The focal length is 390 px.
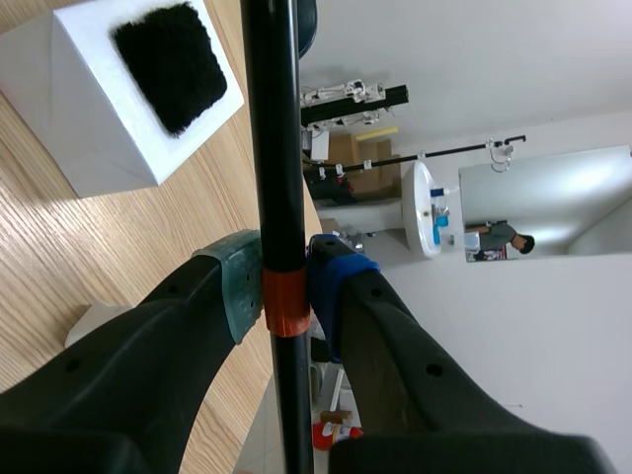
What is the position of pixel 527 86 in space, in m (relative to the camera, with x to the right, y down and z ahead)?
(1.056, -0.762, 1.961)

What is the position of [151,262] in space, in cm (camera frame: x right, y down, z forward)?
(-15.7, 2.5, 35.5)

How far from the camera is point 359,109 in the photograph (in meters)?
1.858

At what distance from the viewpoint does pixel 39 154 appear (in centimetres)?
26.7

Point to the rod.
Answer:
[274,148]

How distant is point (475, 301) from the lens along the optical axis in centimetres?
230.1

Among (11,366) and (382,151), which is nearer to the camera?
(11,366)

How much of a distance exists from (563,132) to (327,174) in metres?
1.450

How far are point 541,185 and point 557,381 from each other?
3.651 ft

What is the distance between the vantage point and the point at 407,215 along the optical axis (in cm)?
215.8

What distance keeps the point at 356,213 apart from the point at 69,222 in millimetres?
2165

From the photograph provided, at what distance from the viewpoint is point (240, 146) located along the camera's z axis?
0.506 m

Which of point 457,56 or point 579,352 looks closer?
point 457,56

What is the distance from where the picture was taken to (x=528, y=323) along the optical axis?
7.143 ft

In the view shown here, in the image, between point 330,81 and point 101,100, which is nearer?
point 101,100

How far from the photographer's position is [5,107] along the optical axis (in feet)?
0.822

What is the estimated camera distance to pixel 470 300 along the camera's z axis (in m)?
2.311

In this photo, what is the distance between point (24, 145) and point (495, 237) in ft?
7.904
